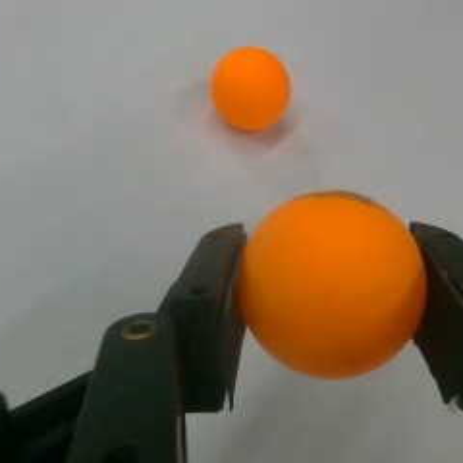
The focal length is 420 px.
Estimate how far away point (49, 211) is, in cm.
17.7
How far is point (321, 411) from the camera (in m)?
0.157
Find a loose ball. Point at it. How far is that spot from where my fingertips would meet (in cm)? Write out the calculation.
Where the fingertips would meet: pixel (321, 259), depth ≈ 11.4 cm
Loose ball: pixel (251, 87), depth ≈ 19.6 cm
Ahead = object depth − fingertip depth = 19.6 − 11.4 = 8.2 cm
Right of the fingertips ≈ -2.6 cm
Down from the fingertips ≈ -7.5 cm
Total distance = √(ahead² + right² + down²) = √(8.2² + (-2.6)² + (-7.5)²) = 11.4 cm
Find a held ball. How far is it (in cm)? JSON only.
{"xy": [334, 284], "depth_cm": 6.7}
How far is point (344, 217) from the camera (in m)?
0.070
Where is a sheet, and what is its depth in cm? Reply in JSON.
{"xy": [22, 193], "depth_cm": 17.9}
